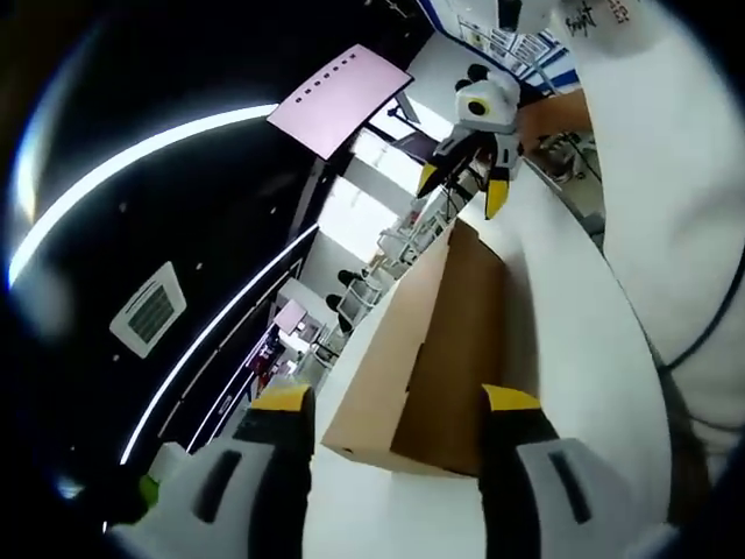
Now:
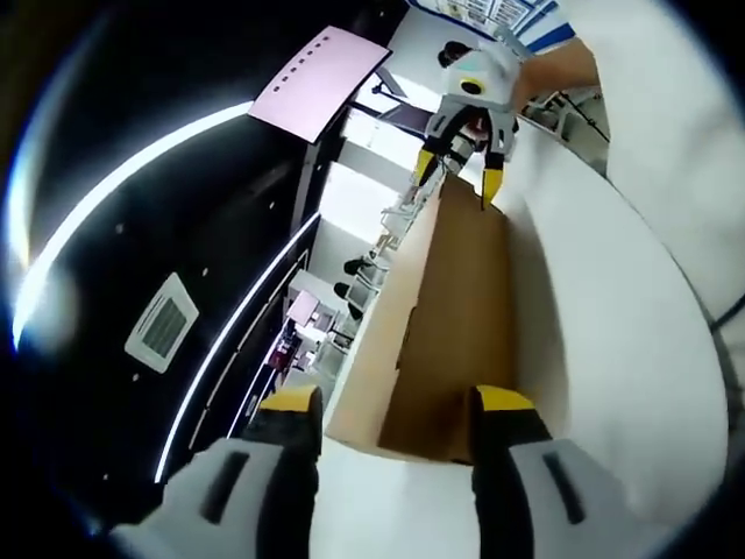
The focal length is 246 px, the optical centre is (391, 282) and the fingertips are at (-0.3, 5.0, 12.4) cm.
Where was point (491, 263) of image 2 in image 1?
[487, 305]
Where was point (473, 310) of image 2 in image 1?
[469, 346]
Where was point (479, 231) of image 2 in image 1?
[479, 275]
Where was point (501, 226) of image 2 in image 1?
[497, 269]
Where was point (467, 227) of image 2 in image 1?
[470, 272]
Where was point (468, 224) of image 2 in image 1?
[471, 269]
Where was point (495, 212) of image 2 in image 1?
[494, 258]
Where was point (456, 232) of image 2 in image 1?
[461, 277]
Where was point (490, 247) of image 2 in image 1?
[488, 290]
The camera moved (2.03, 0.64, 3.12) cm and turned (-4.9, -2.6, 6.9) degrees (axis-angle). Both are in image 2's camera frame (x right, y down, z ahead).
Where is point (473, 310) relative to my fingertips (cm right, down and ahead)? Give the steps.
Match in image 1: (469, 346)
Lens distortion: too large to triangulate
Estimated depth: about 16.8 cm
Right of the camera: about 5.8 cm
Down from the camera: about 2.0 cm
From the fingertips = (right, down, depth) - fingertips = (5.8, 2.0, 16.8) - (-0.3, 5.0, 12.4) = (6.1, -3.0, 4.4) cm
Is that point where the fingertips would close? no
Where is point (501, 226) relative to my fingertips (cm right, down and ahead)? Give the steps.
Match in image 1: (497, 269)
Lens distortion: small
With the camera's turn undone = (497, 269) rotated by (4.9, 2.6, -6.9) degrees = (508, 234)
Parallax in y = 234 - 226 = 8 px, too small to triangulate
Estimated depth: about 27.1 cm
Right of the camera: about 13.3 cm
Down from the camera: about -6.7 cm
From the fingertips = (right, down, depth) - fingertips = (13.3, -6.7, 27.1) - (-0.3, 5.0, 12.4) = (13.6, -11.7, 14.7) cm
Is that point where the fingertips would close? no
